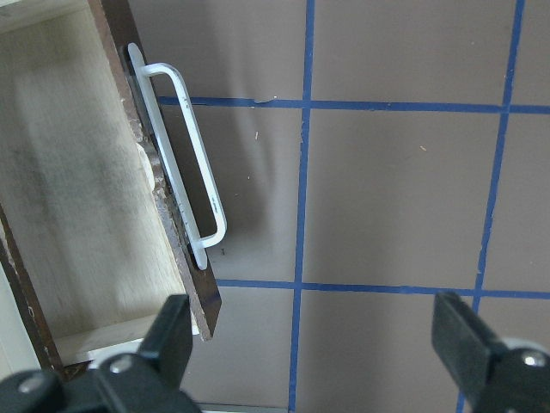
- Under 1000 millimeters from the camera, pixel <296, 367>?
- yes
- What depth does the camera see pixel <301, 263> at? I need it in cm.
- roughly 52.6 centimeters
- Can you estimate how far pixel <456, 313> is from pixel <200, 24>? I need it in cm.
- roughly 44.3 centimeters
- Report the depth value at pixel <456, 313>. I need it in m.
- roughly 0.128 meters
